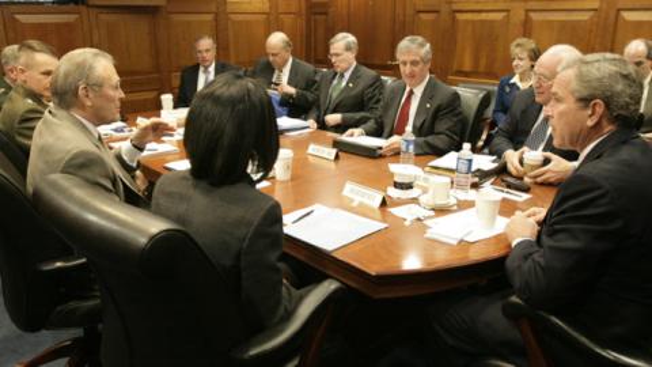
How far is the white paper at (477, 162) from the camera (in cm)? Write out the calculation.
Edges: (434, 159), (495, 165)
True size ≈ 29.3 cm
Size in pixels = √((495 - 434)² + (165 - 159)²) = 61 px
Focal length ≈ 530 px
Distance = focal length × true size / size in pixels = 530 × 29.3 / 61 = 254.6 cm
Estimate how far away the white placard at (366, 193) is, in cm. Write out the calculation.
Edges: (342, 188), (385, 203)
True size ≈ 17.4 cm
Size in pixels = √((385 - 342)² + (203 - 188)²) = 46 px
Distance = focal length × true size / size in pixels = 530 × 17.4 / 46 = 200.5 cm
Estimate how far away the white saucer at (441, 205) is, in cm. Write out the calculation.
Edges: (418, 201), (457, 203)
True size ≈ 14.6 cm
Size in pixels = √((457 - 418)² + (203 - 201)²) = 39 px
Distance = focal length × true size / size in pixels = 530 × 14.6 / 39 = 198.4 cm
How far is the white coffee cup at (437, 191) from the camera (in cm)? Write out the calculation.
Edges: (437, 175), (437, 204)
True size ≈ 10.6 cm
Size in pixels = 204 - 175 = 29 px
Distance = focal length × true size / size in pixels = 530 × 10.6 / 29 = 193.7 cm
